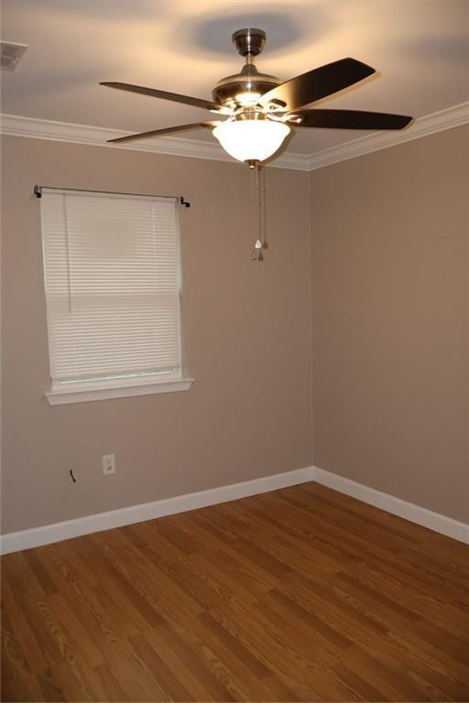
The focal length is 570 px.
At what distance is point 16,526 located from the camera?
335 cm

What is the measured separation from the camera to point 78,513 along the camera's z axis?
140 inches

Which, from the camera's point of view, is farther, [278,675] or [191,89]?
[191,89]

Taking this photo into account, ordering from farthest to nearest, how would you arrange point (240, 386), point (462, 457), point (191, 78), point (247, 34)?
point (240, 386), point (462, 457), point (191, 78), point (247, 34)

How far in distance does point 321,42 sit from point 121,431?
247 centimetres

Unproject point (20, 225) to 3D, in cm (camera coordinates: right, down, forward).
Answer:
(-121, -71, 325)

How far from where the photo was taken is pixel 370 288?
151 inches

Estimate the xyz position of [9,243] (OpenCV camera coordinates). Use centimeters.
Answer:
(-126, -61, 323)

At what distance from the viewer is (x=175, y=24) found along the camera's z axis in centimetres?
209

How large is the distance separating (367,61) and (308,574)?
250 cm

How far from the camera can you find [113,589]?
2.90 meters

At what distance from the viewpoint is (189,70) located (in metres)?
2.51

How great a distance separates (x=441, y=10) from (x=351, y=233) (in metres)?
1.95

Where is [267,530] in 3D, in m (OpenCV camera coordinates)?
(0.20, 1.12, 3.59)

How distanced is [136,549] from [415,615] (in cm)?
158

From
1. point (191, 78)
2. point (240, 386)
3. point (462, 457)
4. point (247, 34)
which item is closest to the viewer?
point (247, 34)

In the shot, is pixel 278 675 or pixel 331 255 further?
pixel 331 255

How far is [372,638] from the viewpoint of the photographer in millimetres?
2459

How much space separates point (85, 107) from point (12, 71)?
1.75 feet

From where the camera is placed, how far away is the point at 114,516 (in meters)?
3.65

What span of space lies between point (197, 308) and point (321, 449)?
1.49 metres

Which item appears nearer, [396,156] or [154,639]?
[154,639]

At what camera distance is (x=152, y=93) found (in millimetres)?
1824
